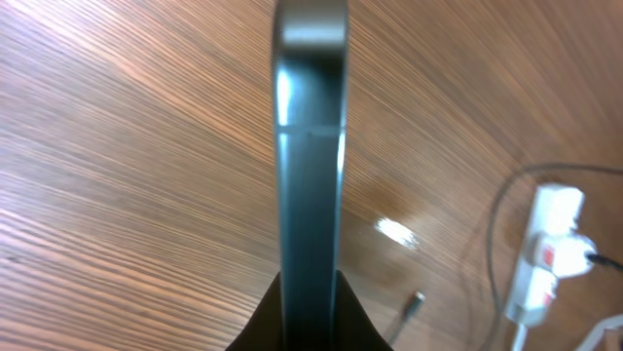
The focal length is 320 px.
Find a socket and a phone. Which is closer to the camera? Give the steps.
Socket: pixel (545, 258), depth ~ 39.8 cm
Phone: pixel (311, 146), depth ~ 5.1 cm
Depths: 5.1 < 39.8
Closer: phone
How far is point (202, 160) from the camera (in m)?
0.261
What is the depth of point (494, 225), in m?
0.405
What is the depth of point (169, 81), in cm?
23.8
